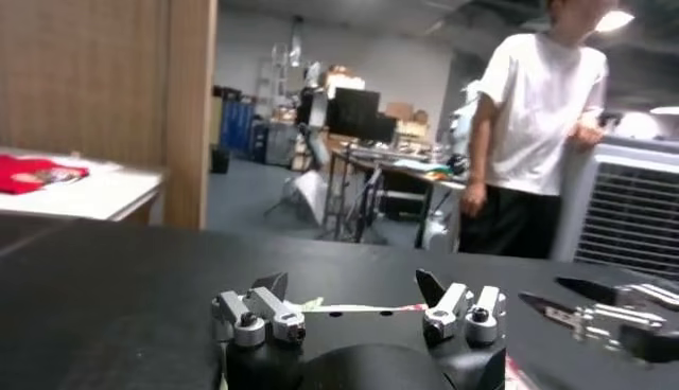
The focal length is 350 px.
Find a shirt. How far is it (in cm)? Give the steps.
Position in the image: (543, 82)
Edges: (523, 191), (552, 40)
Size in pixels = √((552 - 523)² + (191 - 40)²) = 154 px
True size ≈ 53.1 cm
Distance from the camera = focal length · true size / size in pixels = 350 · 53.1 / 154 = 120.7 cm
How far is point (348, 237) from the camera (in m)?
2.824
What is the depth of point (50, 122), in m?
1.204
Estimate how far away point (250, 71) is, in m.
7.635
